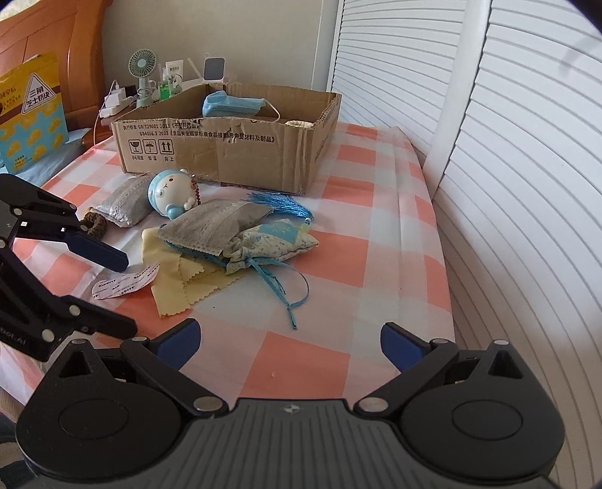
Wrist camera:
<question>How far apart are the spot at pixel (244, 127) and the blue face mask located at (233, 103) in real space, point to point? No need to be exact.</question>
<answer>174 millimeters</answer>
<question>How far apart are the spot at pixel (462, 203) and the cluttered bedside shelf located at (150, 90) in real space, point to point? No need to be exact.</question>
<answer>956 millimeters</answer>
<question>How far apart are the checked bed located at (338, 361) and the cardboard box located at (240, 150) in real space, point to point? No need to be exact.</question>
<answer>214 millimeters</answer>
<question>How far apart are the spot at pixel (523, 180) and the spot at pixel (228, 205) in real space, point to point? No need to be exact.</question>
<answer>314 millimeters</answer>
<question>How far apart are the spot at pixel (347, 325) and the spot at pixel (233, 336) in real space, point to point? No need to be exact.</question>
<answer>76 millimeters</answer>
<question>Is the cardboard box located at (240, 150) or the blue face mask located at (233, 103) the nearer one?</question>
<answer>The cardboard box</answer>
<question>Depth estimate for the spot at pixel (244, 127), please. No need to be exact.</question>
<answer>246 millimeters</answer>
<question>Which is the more distant of the checked bed located at (338, 361) and the cluttered bedside shelf located at (150, 90)?</question>
<answer>The cluttered bedside shelf</answer>
